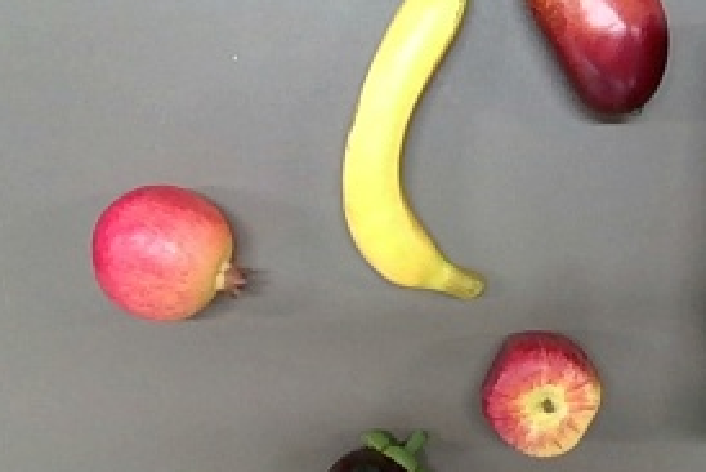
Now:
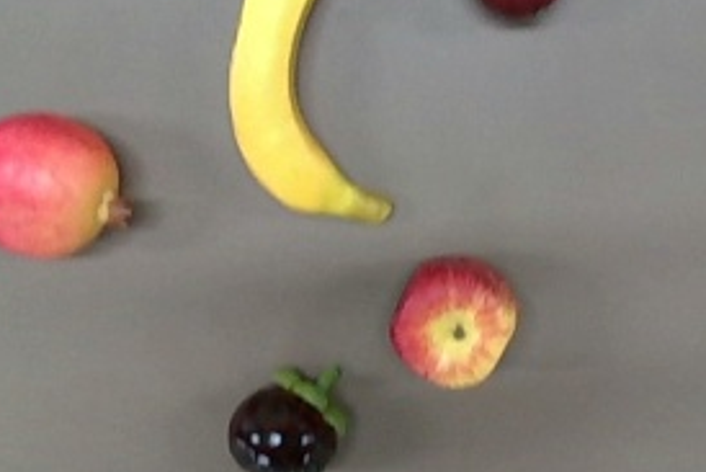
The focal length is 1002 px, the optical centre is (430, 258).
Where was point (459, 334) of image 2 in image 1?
[549, 407]
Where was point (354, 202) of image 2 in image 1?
[450, 279]
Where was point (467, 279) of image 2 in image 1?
[558, 356]
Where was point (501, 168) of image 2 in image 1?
[588, 252]
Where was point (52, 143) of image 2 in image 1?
[180, 216]
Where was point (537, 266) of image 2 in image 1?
[618, 345]
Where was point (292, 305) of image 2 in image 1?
[386, 372]
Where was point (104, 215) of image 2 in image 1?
[220, 283]
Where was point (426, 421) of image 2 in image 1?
out of view
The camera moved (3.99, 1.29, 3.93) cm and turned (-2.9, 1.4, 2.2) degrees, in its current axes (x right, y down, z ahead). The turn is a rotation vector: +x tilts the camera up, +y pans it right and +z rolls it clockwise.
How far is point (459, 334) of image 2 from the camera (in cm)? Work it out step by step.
In image 1: (549, 407)
Lens distortion: small
Corrected for the turn = (549, 407) rotated by (2.9, -1.4, -2.2) degrees = (528, 351)
Disparity in x = 528 - 459 = 69 px
Pixels from centre = 528 - 430 = 98 px
Depth = (focal length * move right - pixels from centre * move ahead) / disparity = (1002 * 3.99 - 98 * 3.93) / 69 = (3997.98 - 385.14) / 69 = 3612.84 / 69 = 52.4 cm
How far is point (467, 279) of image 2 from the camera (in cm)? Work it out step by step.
In image 1: (558, 356)
Lens distortion: small
Corrected for the turn = (558, 356) rotated by (2.9, -1.4, -2.2) degrees = (535, 300)
Disparity in x = 535 - 467 = 68 px
Pixels from centre = 535 - 430 = 105 px
Depth = (focal length * move right - pixels from centre * move ahead) / disparity = (1002 * 3.99 - 105 * 3.93) / 68 = (3997.98 - 412.65) / 68 = 3585.33 / 68 = 52.7 cm
